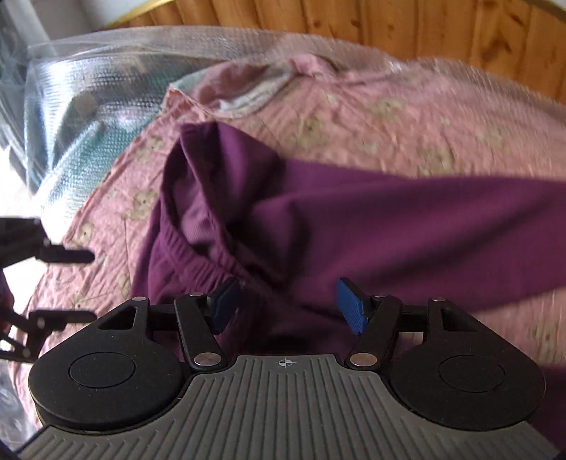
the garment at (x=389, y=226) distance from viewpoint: 8.5 inches
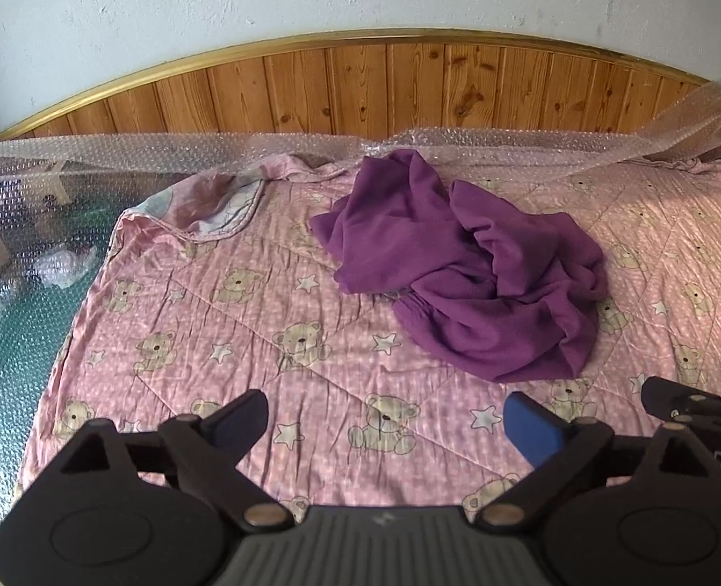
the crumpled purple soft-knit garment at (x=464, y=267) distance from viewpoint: 14.6 inches
